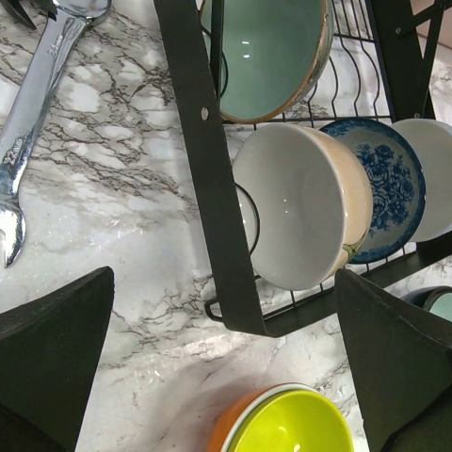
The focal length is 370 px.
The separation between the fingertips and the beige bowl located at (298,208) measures 146 mm.
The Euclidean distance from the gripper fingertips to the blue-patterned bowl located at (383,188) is 222 mm.
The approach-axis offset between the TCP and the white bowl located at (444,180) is 164 mm.
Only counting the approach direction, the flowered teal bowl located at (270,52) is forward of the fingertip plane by 200 mm.
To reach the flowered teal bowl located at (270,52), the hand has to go right.
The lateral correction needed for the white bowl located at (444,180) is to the right.
